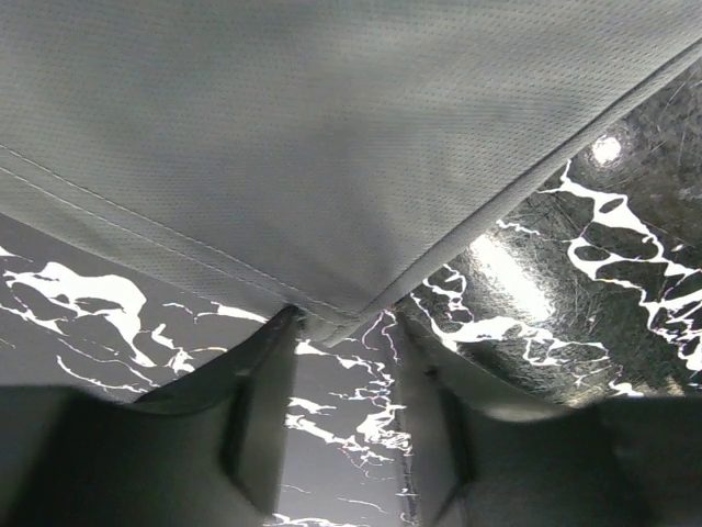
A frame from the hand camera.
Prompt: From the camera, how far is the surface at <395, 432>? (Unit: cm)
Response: 22.1 centimeters

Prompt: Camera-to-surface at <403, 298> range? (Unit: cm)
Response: 15.3 centimeters

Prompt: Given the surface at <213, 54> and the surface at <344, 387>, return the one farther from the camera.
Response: the surface at <344, 387>

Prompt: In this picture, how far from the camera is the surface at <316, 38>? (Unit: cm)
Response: 9.2 centimeters

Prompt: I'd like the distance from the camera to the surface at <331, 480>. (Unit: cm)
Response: 25.9 centimeters

